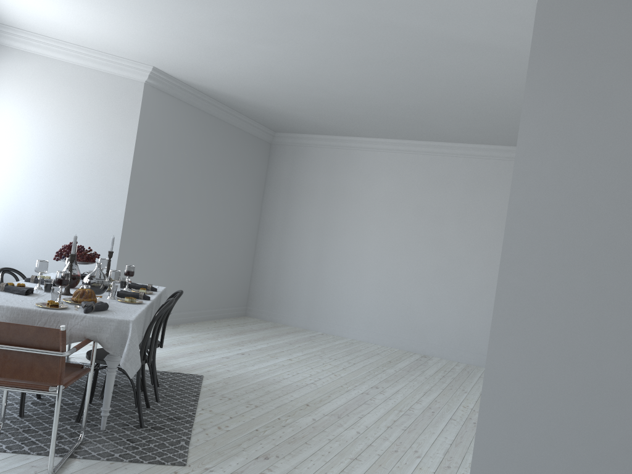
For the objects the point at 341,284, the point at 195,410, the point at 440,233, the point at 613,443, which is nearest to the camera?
the point at 613,443

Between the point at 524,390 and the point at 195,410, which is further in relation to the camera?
the point at 195,410

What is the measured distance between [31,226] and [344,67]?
3996mm

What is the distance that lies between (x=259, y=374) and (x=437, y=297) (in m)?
3.77

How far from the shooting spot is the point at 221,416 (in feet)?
14.3

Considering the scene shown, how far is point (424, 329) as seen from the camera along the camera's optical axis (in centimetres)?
865

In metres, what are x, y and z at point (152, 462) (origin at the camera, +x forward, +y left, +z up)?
(3.33, 1.00, -1.37)

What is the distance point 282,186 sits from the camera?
386 inches

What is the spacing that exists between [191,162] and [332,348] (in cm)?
339

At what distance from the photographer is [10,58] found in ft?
20.2

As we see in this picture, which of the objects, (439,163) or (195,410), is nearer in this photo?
(195,410)

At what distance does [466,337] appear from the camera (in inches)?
330

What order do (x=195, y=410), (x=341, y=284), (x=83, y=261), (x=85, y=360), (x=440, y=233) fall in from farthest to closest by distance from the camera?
1. (x=341, y=284)
2. (x=440, y=233)
3. (x=85, y=360)
4. (x=83, y=261)
5. (x=195, y=410)

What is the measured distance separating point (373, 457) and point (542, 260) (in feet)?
8.30

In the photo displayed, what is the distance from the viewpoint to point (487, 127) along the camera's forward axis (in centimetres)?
732

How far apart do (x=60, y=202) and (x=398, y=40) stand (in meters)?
4.31

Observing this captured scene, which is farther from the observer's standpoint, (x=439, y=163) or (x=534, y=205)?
(x=439, y=163)

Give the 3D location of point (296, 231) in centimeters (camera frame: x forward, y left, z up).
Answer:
(964, 34, 10)

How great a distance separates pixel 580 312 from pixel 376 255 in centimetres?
713

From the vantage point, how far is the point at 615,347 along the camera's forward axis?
187 centimetres

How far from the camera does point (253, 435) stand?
13.3 ft

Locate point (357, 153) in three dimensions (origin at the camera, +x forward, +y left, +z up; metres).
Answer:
(9.30, -0.71, 1.42)

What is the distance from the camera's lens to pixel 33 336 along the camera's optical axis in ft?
9.67
